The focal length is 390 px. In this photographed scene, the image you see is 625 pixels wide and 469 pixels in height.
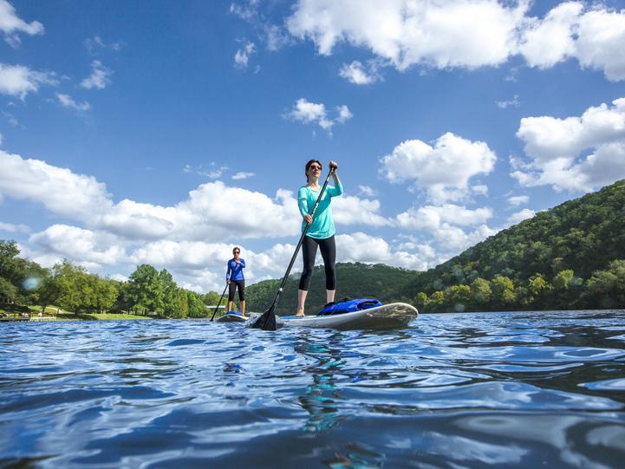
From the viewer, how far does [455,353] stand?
4026 mm

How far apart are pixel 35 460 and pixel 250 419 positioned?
847mm

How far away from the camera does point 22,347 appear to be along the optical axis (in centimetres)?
604

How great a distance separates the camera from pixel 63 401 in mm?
2325

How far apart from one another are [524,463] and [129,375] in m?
2.92

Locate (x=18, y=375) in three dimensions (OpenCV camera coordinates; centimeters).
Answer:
(-252, 121, 332)

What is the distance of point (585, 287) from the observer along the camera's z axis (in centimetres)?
6246

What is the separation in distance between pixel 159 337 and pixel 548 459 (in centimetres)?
742

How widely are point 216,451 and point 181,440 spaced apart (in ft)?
0.67

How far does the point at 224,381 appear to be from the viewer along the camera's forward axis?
9.21 feet

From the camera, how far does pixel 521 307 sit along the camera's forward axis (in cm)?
7508

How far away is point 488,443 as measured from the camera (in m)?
1.45

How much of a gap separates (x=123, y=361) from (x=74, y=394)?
1684mm

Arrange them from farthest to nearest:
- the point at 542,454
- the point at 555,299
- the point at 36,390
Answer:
the point at 555,299 → the point at 36,390 → the point at 542,454

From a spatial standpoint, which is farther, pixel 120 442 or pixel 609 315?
pixel 609 315

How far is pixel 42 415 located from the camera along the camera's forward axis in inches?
79.5

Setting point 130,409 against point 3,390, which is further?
point 3,390

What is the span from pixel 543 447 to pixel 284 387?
4.94ft

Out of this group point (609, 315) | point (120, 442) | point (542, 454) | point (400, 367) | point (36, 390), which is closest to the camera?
point (542, 454)

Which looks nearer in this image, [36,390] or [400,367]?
[36,390]

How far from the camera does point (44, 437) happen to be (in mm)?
1682

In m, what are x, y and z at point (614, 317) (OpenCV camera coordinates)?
(8.87, 2.45, 11.75)

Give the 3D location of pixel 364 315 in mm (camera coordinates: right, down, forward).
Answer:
(876, 1383, 6678)
